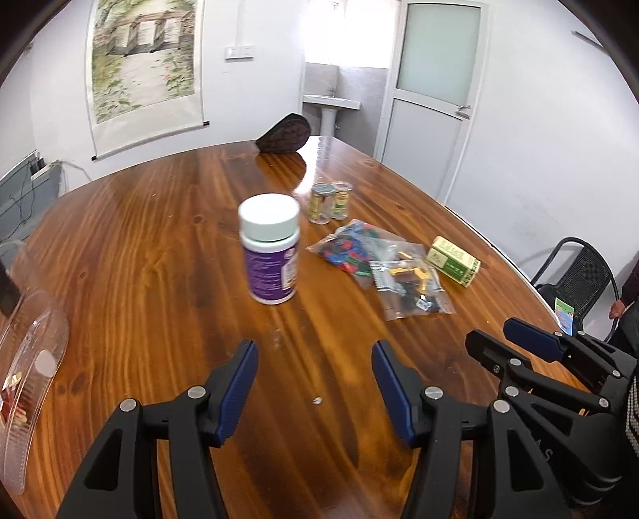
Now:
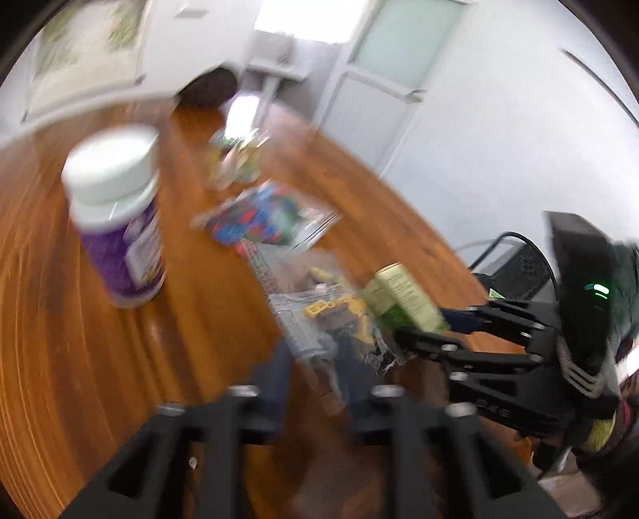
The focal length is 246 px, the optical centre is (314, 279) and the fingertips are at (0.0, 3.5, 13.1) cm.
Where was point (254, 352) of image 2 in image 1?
[364, 333]
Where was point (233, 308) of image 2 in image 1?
[346, 304]
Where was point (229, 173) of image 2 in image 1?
[328, 212]
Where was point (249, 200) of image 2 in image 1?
[345, 232]
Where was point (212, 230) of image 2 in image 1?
[324, 254]
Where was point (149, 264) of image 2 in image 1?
[292, 277]
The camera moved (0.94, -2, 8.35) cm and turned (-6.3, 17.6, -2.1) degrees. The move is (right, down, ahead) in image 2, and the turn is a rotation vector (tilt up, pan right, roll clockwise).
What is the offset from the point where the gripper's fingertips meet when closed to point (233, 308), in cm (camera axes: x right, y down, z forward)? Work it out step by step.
Match in image 1: (346, 304)
Lens distortion: too large to triangulate
Estimated depth ~ 15.3 cm
Right of the camera ~ -5.3 cm
Down from the camera ~ 1.9 cm
Offset = (right, down, depth) - fingertips = (-5.3, 1.9, 15.3) - (0.0, 3.5, 13.1) = (-5.3, -1.6, 2.2) cm
If I closed now, would that point be between the fingertips? no
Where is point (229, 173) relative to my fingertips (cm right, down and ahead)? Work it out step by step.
Match in image 1: (328, 212)
Lens distortion: too large to triangulate
Estimated depth ~ 22.2 cm
Right of the camera ~ -8.6 cm
Down from the camera ~ -10.8 cm
Offset = (right, down, depth) - fingertips = (-8.6, -10.8, 22.2) - (0.0, 3.5, 13.1) = (-8.6, -14.3, 9.1) cm
If I closed now, would that point be between the fingertips? no
